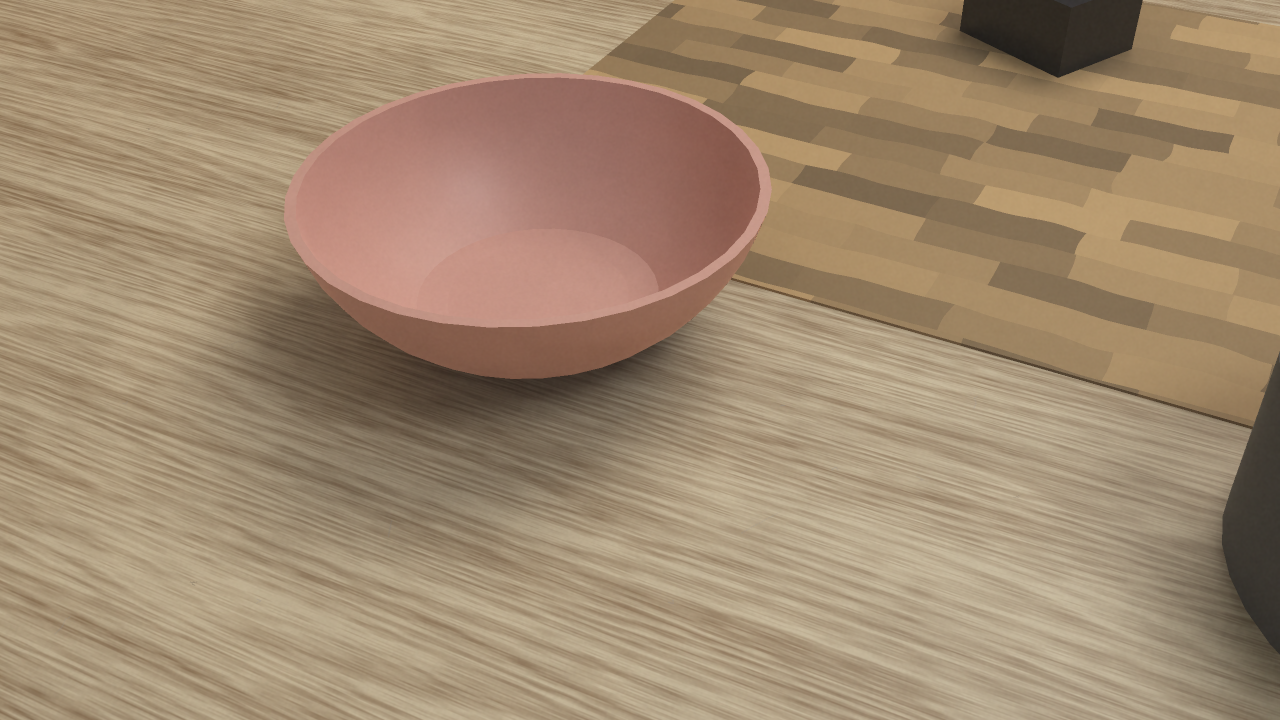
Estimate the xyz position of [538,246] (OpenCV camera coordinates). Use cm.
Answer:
(-3.0, -3.4, 40.3)

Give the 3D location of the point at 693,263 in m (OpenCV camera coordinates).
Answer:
(0.015, -0.027, 0.379)

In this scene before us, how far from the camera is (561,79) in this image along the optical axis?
1.338 ft

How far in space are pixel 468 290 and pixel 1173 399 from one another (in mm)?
193

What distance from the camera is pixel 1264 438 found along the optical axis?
285 mm

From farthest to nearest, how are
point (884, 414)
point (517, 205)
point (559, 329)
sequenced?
point (517, 205) → point (884, 414) → point (559, 329)

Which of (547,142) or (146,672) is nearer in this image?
(146,672)

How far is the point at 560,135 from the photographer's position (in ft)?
1.353

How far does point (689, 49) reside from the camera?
515 mm

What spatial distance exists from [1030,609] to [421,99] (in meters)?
0.226

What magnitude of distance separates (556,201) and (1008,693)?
205 mm

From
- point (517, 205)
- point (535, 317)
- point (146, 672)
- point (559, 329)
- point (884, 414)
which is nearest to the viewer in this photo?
point (146, 672)

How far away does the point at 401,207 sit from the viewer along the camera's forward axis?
396 millimetres

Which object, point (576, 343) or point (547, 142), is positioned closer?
point (576, 343)

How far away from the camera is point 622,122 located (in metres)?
0.407

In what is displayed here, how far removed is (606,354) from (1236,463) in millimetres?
157

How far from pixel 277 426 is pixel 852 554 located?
0.493 feet

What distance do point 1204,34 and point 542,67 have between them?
0.255 meters

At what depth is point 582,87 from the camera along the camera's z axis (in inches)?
16.04

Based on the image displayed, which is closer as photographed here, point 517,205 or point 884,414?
point 884,414

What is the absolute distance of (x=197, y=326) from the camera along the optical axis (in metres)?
0.382

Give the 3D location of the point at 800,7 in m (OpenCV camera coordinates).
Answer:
(0.065, -0.143, 0.544)

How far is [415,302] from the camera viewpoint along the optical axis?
0.380 meters
